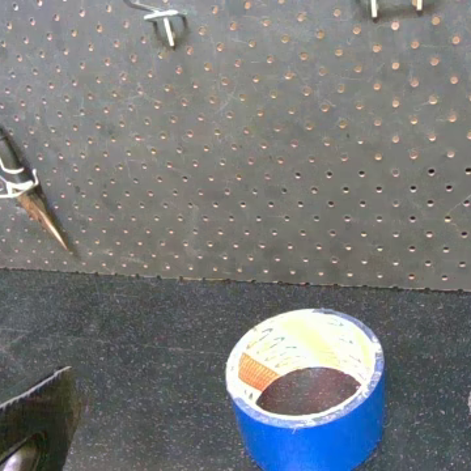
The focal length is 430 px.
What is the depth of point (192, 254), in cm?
42.9
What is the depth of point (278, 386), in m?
0.287
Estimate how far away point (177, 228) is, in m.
0.422
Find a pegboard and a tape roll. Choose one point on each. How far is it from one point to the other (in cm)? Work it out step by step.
Pegboard: at (438, 149), depth ≈ 30.8 cm
Tape roll: at (313, 340), depth ≈ 28.3 cm
Difference across the image ≈ 16.1 cm
Depth difference = 30.8 - 28.3 = 2.5 cm
Straight-line distance = √(difference across the image² + depth difference²) = √(16.1² + 2.5²) = 16.3 cm
